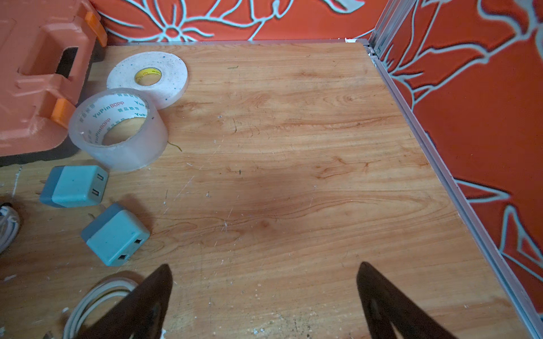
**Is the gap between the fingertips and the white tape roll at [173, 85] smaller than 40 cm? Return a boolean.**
true

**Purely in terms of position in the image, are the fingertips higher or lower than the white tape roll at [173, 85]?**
lower

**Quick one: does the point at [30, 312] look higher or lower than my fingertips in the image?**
lower

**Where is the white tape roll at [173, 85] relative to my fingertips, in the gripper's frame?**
left 15.3 cm, up 5.9 cm and forward 26.8 cm

